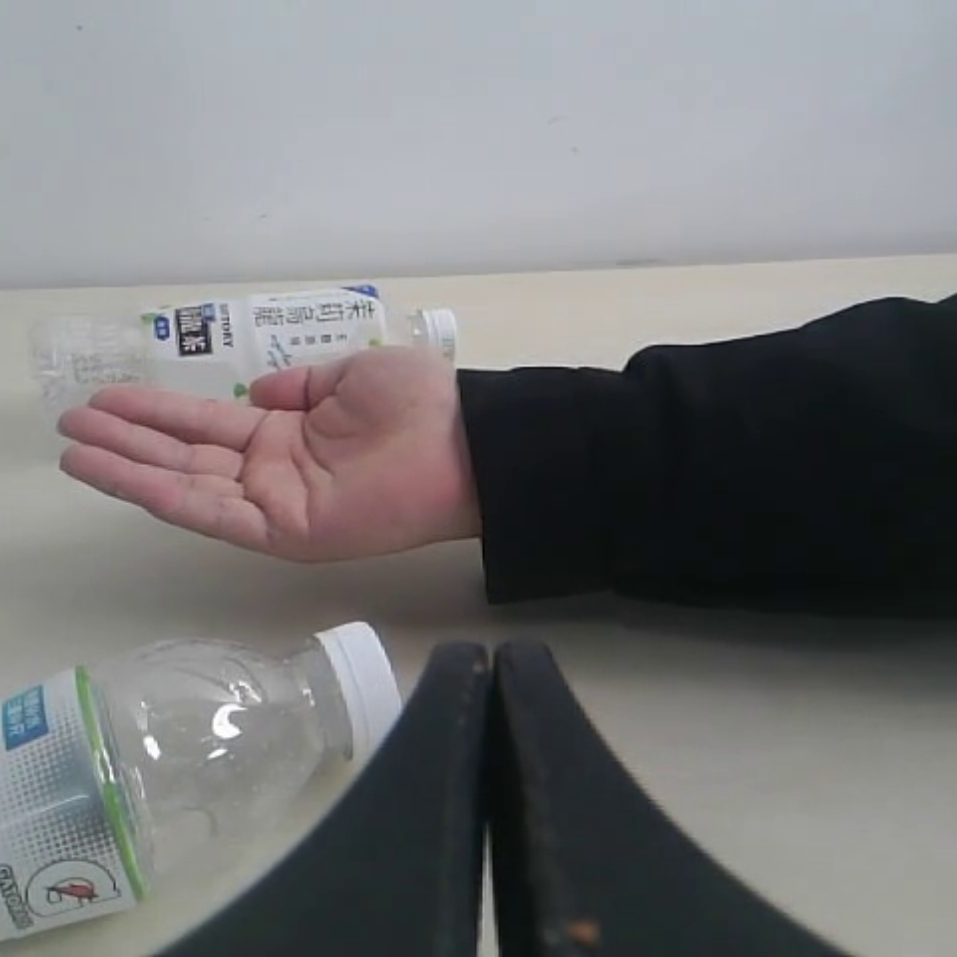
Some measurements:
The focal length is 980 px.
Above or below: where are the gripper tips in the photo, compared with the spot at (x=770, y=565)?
below
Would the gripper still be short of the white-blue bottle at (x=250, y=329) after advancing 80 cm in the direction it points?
no
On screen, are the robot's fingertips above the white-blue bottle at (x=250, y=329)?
no
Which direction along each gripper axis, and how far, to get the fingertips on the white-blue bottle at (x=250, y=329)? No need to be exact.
11 cm left / 5 cm down / 38 cm forward
